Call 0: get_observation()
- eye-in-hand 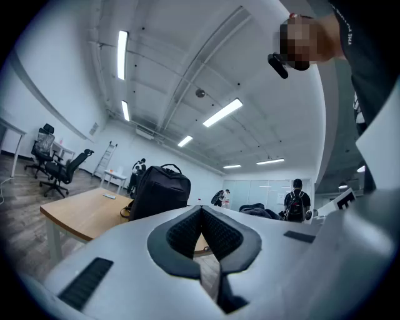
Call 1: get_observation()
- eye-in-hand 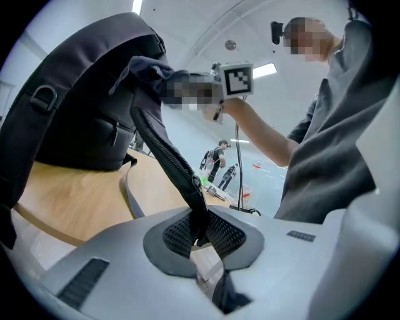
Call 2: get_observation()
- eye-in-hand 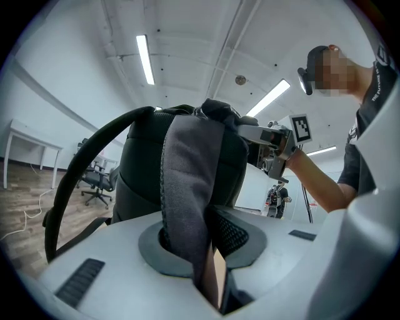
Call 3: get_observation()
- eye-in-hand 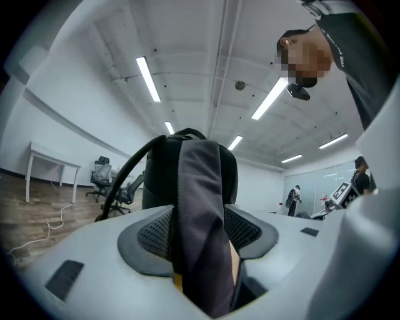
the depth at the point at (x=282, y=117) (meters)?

2.63 meters.

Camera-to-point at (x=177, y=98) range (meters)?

2.77 meters.

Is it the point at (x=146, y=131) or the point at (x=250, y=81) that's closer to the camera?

The point at (x=250, y=81).

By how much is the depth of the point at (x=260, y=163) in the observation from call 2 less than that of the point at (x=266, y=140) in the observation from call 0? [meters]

3.43 meters.

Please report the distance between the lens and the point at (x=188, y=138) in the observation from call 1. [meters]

5.16 meters.

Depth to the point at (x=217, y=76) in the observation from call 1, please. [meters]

0.15 meters.

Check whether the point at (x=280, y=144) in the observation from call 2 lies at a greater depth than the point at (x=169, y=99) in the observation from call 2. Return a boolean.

False

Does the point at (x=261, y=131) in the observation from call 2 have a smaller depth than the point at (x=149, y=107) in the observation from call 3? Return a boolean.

True

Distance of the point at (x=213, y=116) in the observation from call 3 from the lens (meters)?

3.41 meters.

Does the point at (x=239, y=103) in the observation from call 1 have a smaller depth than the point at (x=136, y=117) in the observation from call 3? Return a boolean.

True

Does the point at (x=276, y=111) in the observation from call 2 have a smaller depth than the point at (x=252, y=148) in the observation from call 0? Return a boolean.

True

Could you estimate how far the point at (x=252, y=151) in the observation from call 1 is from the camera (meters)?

5.42 meters.

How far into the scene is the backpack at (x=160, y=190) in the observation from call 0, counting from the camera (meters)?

0.46 meters.

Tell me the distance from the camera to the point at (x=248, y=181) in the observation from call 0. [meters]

5.24 meters.

